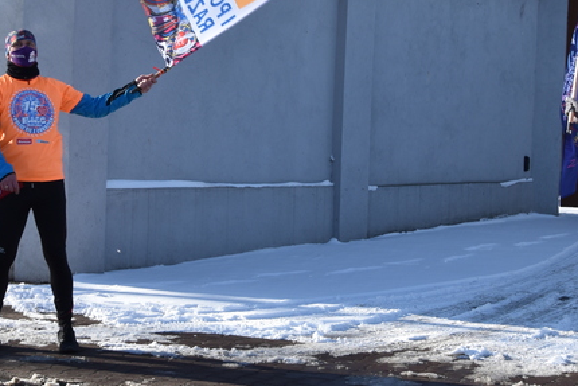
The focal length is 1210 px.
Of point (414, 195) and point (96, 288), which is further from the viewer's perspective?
point (414, 195)

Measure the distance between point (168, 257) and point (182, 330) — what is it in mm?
2243

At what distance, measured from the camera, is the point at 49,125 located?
682 cm

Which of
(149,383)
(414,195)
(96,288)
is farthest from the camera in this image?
(414,195)

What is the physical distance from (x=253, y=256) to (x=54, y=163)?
361 centimetres

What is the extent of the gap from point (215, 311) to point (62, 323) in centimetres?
153

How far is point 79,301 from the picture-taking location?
327 inches

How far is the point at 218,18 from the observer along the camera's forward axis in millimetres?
6347

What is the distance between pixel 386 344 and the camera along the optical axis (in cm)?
731

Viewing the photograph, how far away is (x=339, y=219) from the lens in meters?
11.1

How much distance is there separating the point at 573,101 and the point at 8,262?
325 centimetres

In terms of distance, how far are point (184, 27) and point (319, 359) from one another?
2022mm

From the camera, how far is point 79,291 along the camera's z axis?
28.3 ft

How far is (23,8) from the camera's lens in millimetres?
8864

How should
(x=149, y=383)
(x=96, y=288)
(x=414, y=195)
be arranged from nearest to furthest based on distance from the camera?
(x=149, y=383), (x=96, y=288), (x=414, y=195)

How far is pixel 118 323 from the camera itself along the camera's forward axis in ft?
25.4

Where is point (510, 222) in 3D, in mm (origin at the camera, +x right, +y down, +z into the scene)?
(2337, 310, 12858)

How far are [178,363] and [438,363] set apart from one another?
4.79 feet

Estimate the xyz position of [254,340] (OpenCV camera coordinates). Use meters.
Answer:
(-0.21, 0.89, 7.33)

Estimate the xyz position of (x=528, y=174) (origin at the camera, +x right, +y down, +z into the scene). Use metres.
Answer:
(2.66, -0.21, 13.45)

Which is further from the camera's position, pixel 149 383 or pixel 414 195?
pixel 414 195

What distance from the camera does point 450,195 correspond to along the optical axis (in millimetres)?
12449
